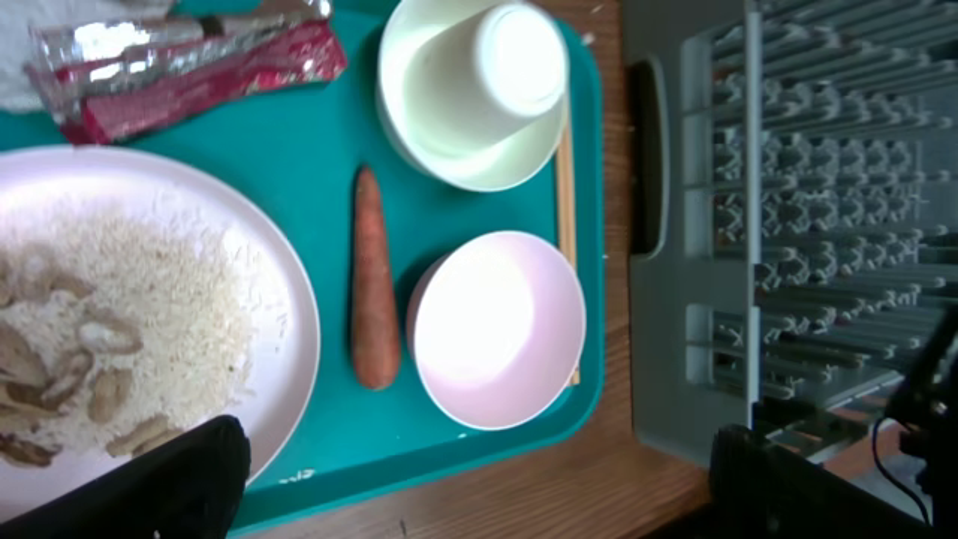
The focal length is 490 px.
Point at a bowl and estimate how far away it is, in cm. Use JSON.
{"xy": [497, 306], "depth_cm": 33.8}
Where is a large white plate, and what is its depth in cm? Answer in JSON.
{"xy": [51, 172], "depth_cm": 21.1}
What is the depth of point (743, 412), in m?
0.33
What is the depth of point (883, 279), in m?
0.50
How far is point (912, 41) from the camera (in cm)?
42.5
